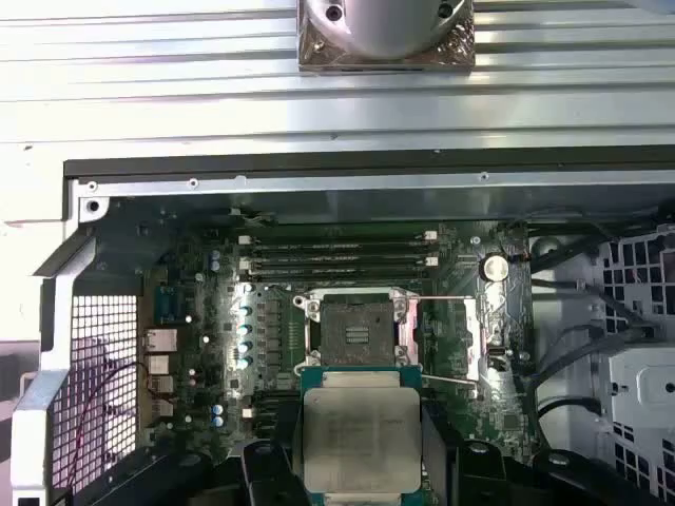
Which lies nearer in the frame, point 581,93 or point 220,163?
point 220,163

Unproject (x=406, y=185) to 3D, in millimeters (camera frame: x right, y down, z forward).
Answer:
(34, -34, 197)

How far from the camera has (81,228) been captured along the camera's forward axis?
0.673ft

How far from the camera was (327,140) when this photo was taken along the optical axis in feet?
1.230

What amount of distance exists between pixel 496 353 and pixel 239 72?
13.12 inches

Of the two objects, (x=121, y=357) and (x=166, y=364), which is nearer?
(x=121, y=357)

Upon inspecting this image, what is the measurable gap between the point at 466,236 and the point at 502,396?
5.19 inches

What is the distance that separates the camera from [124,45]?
1.269 ft

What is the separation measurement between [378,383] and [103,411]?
0.648ft

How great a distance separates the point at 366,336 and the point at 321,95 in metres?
0.219

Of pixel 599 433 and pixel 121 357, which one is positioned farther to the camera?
pixel 599 433

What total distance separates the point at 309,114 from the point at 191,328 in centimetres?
21.3

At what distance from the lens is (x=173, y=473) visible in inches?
4.01

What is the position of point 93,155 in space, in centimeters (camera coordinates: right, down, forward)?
(-22.0, -9.3, 37.8)

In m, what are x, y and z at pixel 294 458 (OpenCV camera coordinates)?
(-0.012, 0.060, 0.125)

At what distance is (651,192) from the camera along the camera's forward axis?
263 mm

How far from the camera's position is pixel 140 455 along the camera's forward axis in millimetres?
299

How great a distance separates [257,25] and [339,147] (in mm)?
142

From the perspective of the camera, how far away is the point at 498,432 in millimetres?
331

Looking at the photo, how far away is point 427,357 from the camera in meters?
0.337

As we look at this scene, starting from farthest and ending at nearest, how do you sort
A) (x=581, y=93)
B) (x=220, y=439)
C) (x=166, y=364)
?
(x=581, y=93)
(x=220, y=439)
(x=166, y=364)

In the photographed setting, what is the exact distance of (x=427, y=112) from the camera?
0.375 m

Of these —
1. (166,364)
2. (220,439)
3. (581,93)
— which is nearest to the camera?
(166,364)
